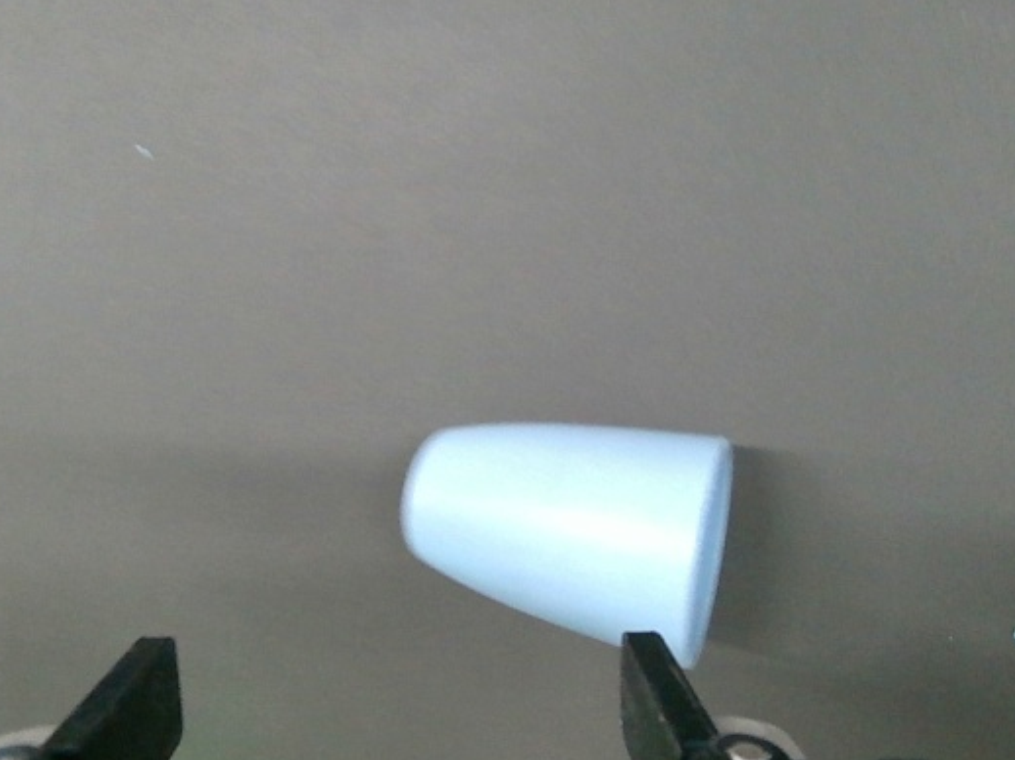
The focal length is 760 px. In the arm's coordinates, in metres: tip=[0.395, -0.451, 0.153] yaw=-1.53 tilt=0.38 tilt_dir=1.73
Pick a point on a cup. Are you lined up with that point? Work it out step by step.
Cup: pixel (573, 543)
Going straight down, the gripper lands at: (526, 546)
Gap right in the image ≈ 0.016 m
Gap up in the image ≈ 0.003 m
Image right, in the arm's axes = (cos(yaw), sin(yaw)) = (cos(-1.53), sin(-1.53)) = (0.041, -0.999)
Image up, in the arm's axes = (-sin(yaw), cos(yaw)) = (0.999, 0.041)
Move = gap right * image right + gap up * image up = 0.016 * (0.041, -0.999) + 0.003 * (0.999, 0.041) = (0.004, -0.016) m
Goal = tip + move = (0.395, -0.451) + (0.004, -0.016) = (0.399, -0.467) m
Length of the move = sqrt(0.004^2 + (-0.016)^2) = 0.016 m
Lined up (within 0.02 m)? 0.016 < 0.02, so yes
